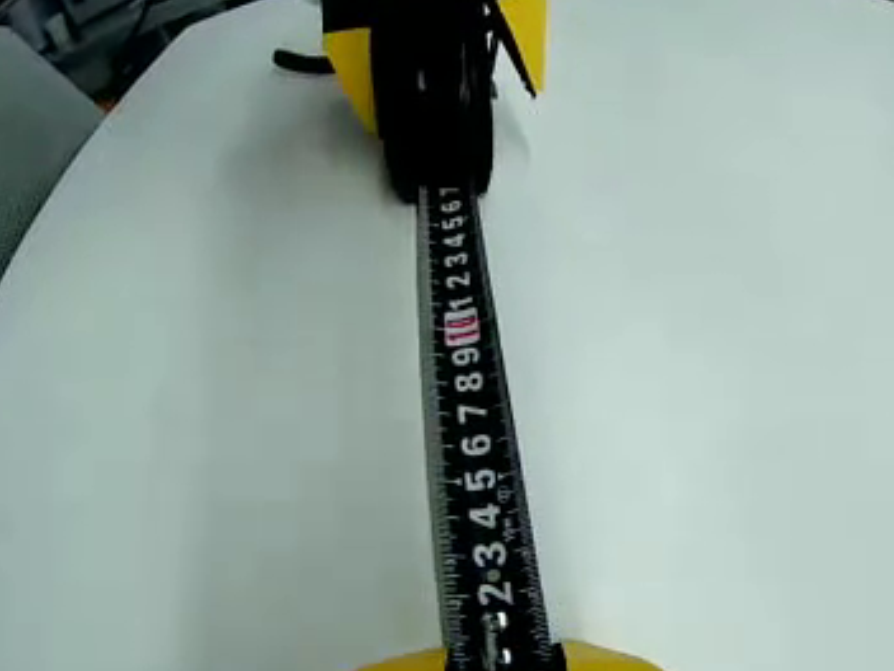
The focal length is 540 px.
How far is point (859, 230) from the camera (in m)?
0.201
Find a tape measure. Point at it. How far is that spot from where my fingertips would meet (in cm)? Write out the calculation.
Where the fingertips would meet: at (525, 642), depth ≈ 12.5 cm
Tape measure: at (496, 631), depth ≈ 11.7 cm
Ahead = object depth − fingertip depth = 11.7 − 12.5 = -0.8 cm
Right of the fingertips ≈ -0.7 cm
Down from the fingertips ≈ -0.7 cm
Distance = √(ahead² + right² + down²) = √((-0.8)² + (-0.7)² + (-0.7)²) = 1.3 cm
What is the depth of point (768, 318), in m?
0.176
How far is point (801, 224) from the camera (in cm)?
20.2
